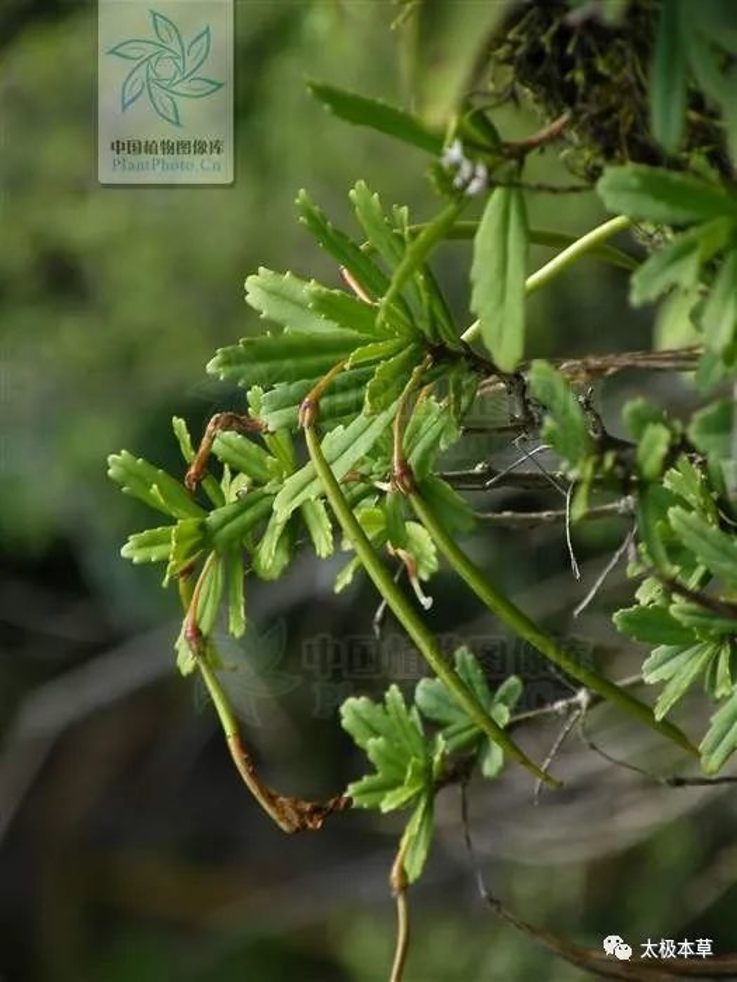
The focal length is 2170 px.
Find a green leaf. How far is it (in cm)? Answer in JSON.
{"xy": [501, 277], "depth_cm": 35.3}
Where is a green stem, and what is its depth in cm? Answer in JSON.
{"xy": [409, 612], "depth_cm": 38.4}
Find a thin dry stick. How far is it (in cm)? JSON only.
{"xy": [579, 953], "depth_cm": 42.2}
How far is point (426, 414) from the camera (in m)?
0.397
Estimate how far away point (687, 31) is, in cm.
33.7
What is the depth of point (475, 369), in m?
0.396
